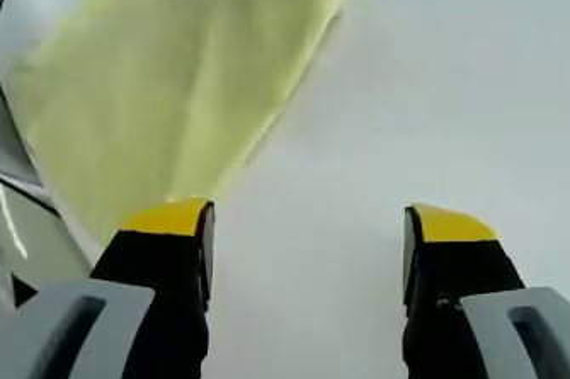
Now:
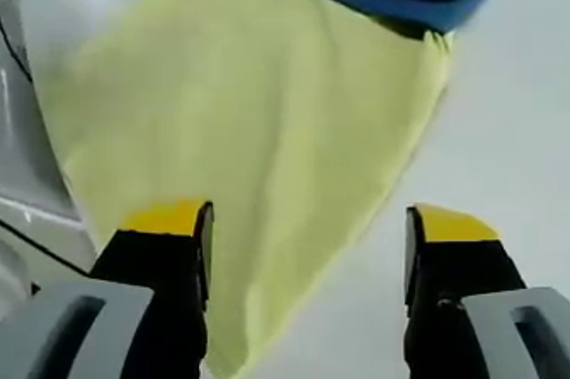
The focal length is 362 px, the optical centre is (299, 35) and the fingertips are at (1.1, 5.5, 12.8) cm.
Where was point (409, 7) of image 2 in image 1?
out of view
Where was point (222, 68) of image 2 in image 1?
[153, 34]
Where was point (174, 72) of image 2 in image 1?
[115, 45]
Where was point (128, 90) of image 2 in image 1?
[80, 71]
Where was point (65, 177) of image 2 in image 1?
[29, 151]
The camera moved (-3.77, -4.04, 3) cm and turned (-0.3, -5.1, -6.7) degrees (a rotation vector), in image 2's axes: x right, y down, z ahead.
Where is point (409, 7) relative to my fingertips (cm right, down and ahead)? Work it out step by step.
In image 1: out of view, so can't triangulate
Depth by eye ≈ 25.6 cm
Right of the camera ≈ 8.1 cm
Down from the camera ≈ -2.1 cm
Offset = (right, down, depth) - fingertips = (8.1, -2.1, 25.6) - (1.1, 5.5, 12.8) = (7.0, -7.6, 12.8) cm
Between the fingers? no
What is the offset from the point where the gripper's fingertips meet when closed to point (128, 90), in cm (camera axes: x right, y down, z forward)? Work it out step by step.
In image 1: (80, 71)
Lens distortion: too large to triangulate
Depth by eye ≈ 27.1 cm
Right of the camera ≈ -14.0 cm
Down from the camera ≈ 4.5 cm
Offset = (right, down, depth) - fingertips = (-14.0, 4.5, 27.1) - (1.1, 5.5, 12.8) = (-15.1, -1.0, 14.3) cm
Between the fingers? no
